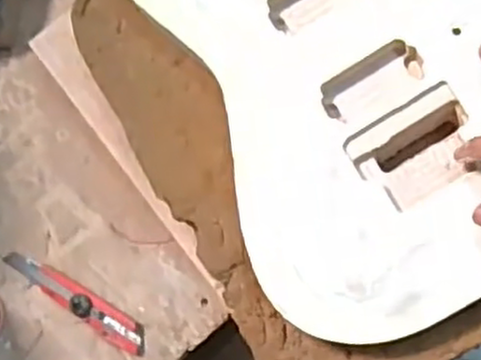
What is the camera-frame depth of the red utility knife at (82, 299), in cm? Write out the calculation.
Opposite edges: (5, 255), (144, 348)
Physical span parallel to the image plane ≈ 17.1 cm
Apparent span = √((144 - 5)² + (348 - 255)²) = 167 px
Focal length ≈ 730 px
Depth = focal length × physical span / apparent span = 730 × 17.1 / 167 = 74.7 cm
